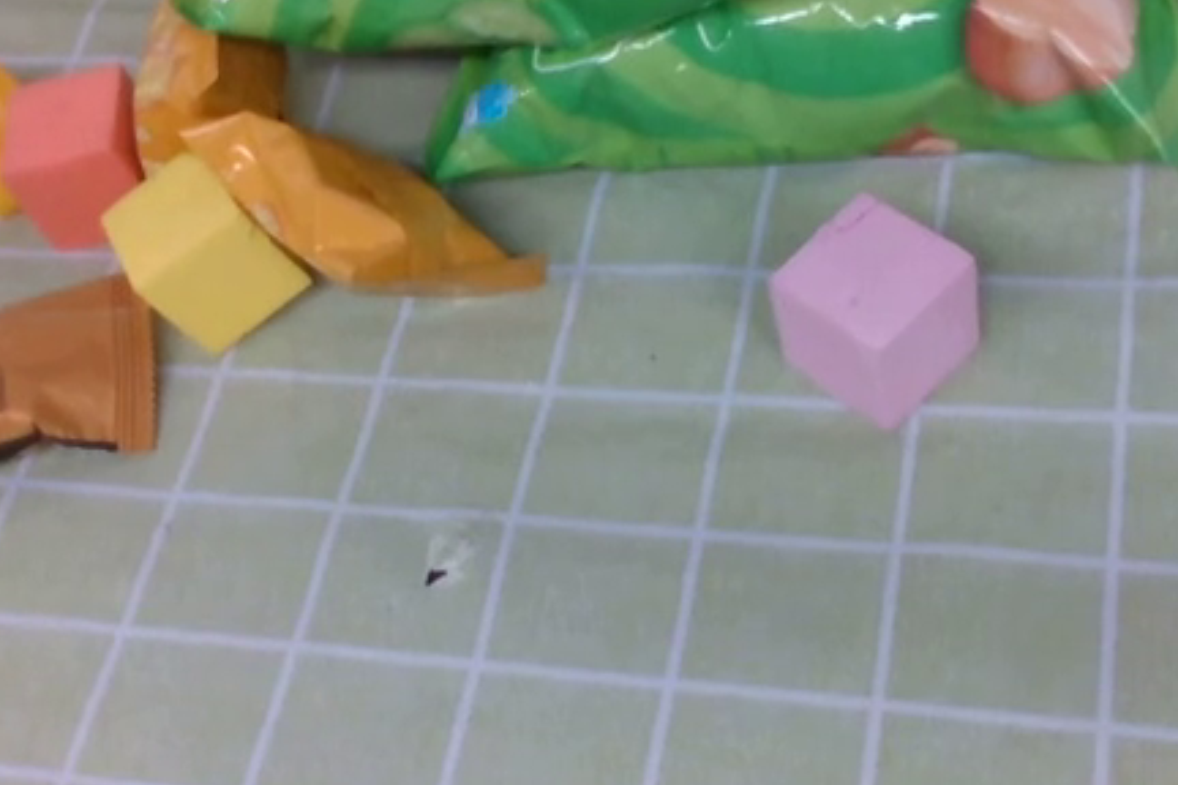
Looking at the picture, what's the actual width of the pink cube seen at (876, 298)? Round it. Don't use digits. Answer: Five centimetres
